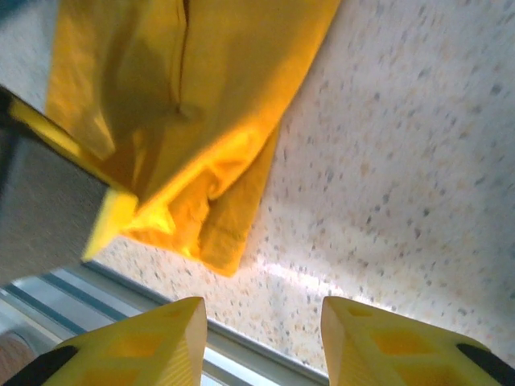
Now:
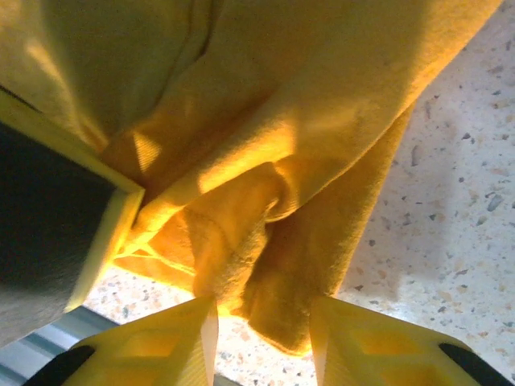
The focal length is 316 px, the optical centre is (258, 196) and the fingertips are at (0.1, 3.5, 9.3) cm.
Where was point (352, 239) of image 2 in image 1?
[252, 204]
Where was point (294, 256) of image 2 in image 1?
[223, 216]
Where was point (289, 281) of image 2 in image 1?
[219, 231]
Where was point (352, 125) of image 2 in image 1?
[247, 142]
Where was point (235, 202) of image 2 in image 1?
[192, 190]
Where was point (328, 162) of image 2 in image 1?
[238, 163]
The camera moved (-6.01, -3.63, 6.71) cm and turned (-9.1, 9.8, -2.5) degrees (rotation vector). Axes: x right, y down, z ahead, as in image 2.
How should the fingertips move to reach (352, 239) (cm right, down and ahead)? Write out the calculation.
Match in image 1: (252, 204)
Lens distortion: small
Corrected for the turn = (252, 204) rotated by (9.1, -9.8, 2.5) degrees = (198, 152)
Shift in x = 198 − 352 = -154 px
Pixels from centre = 198 − 258 = -60 px
Depth = (focal length × move right − pixels from centre × move ahead) / shift = (316 × (-6.01) − (-60) × 6.71) / (-154) = (-1899.16 − (-402.6)) / (-154) = -1496.56 / (-154) = 9.7 cm
Right of the camera = (x − centre x) × depth / focal length = (352 − 258) × 9.7 / 316 = 2.9 cm
Down from the camera = (y − centre y) × depth / focal length = (239 − 196) × 9.7 / 316 = 1.3 cm
From the fingertips = (right, down, depth) − fingertips = (2.9, 1.3, 9.7) − (0.1, 3.5, 9.3) = (2.8, -2.2, 0.4) cm
If I closed now, would that point be between the fingertips? maybe
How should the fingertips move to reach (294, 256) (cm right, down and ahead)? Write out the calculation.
Match in image 1: (223, 216)
Lens distortion: small
Corrected for the turn = (223, 216) rotated by (9.1, -9.8, 2.5) degrees = (167, 163)
Shift in x = 167 − 294 = -127 px
Pixels from centre = 167 − 258 = -91 px
Depth = (focal length × move right − pixels from centre × move ahead) / shift = (316 × (-6.01) − (-91) × 6.71) / (-127) = (-1899.16 − (-610.61)) / (-127) = -1288.55 / (-127) = 10.1 cm
Right of the camera = (x − centre x) × depth / focal length = (294 − 258) × 10.1 / 316 = 1.2 cm
Down from the camera = (y − centre y) × depth / focal length = (256 − 196) × 10.1 / 316 = 1.9 cm
From the fingertips = (right, down, depth) − fingertips = (1.2, 1.9, 10.1) − (0.1, 3.5, 9.3) = (1.1, -1.6, 0.8) cm
If I closed now, would that point be between the fingertips? maybe
